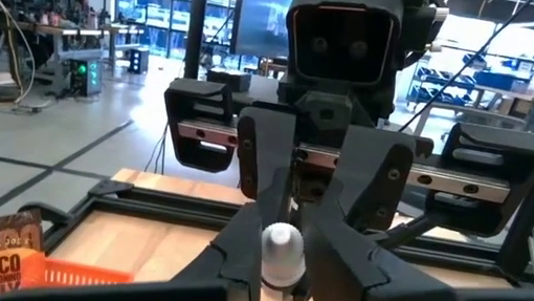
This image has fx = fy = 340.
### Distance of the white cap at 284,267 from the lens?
By my estimate, the white cap at 284,267 is 10.2 cm from the camera.

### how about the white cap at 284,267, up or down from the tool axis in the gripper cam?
To face the white cap at 284,267 head-on, the arm should shift in its camera frame down.

